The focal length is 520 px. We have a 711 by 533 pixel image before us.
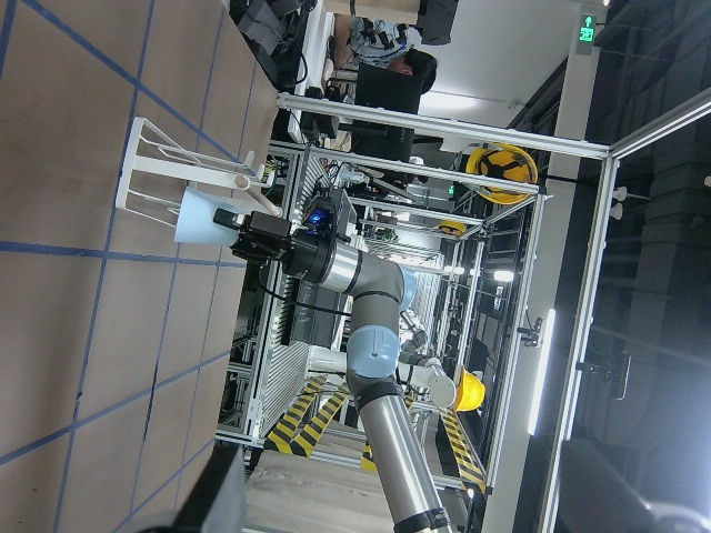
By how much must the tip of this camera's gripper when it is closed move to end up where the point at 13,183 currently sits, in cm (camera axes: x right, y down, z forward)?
(-35.9, -14.3, 35.6)

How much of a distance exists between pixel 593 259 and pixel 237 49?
3.357ft

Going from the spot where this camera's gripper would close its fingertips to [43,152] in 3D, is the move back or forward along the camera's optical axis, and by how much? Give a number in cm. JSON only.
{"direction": "forward", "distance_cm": 39.0}

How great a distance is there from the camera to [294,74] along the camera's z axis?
1560 millimetres

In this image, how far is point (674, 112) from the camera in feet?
3.477

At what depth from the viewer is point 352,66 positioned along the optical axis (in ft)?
8.517

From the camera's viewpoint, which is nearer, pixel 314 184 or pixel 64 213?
pixel 64 213

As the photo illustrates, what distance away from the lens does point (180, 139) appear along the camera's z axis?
2.871ft

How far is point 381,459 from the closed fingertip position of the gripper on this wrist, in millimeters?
637

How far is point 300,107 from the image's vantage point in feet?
4.717

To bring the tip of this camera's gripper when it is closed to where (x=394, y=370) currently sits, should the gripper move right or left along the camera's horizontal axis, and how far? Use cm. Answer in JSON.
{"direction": "right", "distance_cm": 4.5}

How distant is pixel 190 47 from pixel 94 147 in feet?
0.983

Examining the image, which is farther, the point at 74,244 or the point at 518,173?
the point at 518,173

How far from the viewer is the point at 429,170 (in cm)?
203.7

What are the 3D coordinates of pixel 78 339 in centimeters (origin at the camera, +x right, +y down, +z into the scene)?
(-37.2, 9.4, 68.3)

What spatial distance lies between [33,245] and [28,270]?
0.027 m

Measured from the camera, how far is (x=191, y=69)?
2.836 feet

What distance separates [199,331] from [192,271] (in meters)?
0.170

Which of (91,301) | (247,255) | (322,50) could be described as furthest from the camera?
(322,50)

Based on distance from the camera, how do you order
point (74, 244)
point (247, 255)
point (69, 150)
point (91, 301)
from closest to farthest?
1. point (69, 150)
2. point (74, 244)
3. point (91, 301)
4. point (247, 255)

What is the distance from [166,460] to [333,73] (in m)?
2.032

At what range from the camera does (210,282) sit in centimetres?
115.6

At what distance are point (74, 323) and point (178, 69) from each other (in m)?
0.425

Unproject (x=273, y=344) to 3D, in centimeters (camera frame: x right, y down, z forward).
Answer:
(-33.7, 30.3, 204.7)

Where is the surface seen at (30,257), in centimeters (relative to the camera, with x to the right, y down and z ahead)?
(-35.8, -1.3, 56.1)

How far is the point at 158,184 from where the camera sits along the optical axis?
822 mm

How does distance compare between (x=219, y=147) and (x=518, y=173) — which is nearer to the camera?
(x=219, y=147)
